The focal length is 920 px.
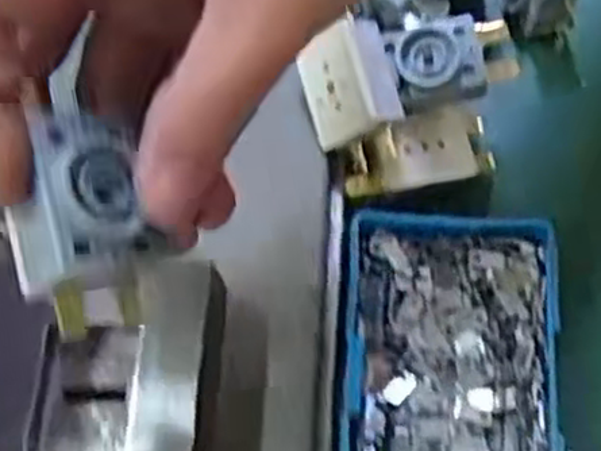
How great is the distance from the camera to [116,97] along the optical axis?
24.2 cm

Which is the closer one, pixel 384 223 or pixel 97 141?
pixel 97 141

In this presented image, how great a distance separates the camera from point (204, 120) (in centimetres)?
21.2

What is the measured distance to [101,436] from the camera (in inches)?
10.96

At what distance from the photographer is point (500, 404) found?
0.305 metres

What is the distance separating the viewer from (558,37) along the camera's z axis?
36.5 cm

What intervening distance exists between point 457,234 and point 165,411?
11.8cm

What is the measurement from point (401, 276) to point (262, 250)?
1.93 inches

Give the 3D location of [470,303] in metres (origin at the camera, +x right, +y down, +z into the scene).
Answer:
(0.059, 0.027, 0.317)

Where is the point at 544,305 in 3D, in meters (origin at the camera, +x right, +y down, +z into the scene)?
(0.083, 0.027, 0.306)

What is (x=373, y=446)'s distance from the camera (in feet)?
0.997

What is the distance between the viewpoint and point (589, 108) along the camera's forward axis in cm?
36.5

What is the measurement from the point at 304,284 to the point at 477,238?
0.063 metres

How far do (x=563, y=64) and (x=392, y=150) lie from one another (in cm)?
9.0

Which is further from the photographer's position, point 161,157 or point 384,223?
point 384,223

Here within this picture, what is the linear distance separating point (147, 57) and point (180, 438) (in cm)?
10.5

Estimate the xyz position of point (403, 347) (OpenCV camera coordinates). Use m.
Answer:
(0.036, 0.042, 0.318)

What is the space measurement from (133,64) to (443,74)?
0.122 metres

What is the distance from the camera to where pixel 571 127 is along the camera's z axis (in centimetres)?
36.2

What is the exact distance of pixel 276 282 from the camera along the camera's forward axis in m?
0.316
